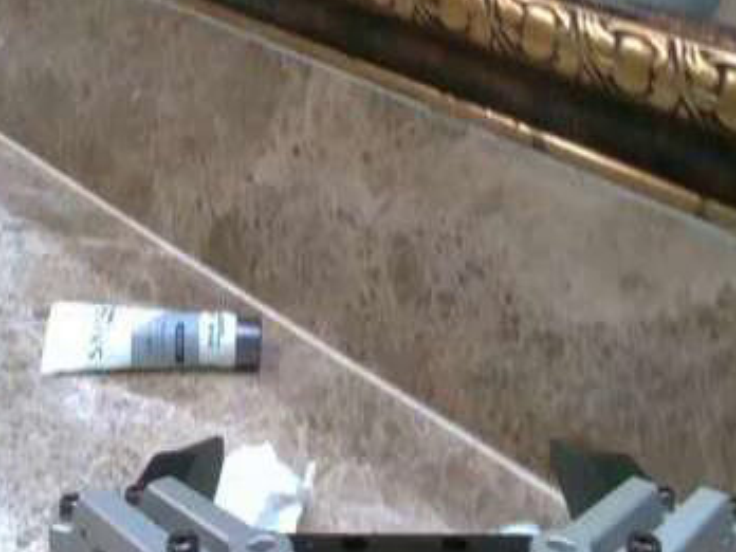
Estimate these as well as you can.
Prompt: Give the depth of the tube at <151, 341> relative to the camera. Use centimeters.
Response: 36.8 centimeters.

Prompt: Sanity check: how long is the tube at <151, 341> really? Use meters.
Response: 0.118 meters.

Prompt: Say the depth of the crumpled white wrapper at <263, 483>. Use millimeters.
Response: 315 millimeters.

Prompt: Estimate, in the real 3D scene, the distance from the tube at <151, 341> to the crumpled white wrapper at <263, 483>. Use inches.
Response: 3.7 inches.

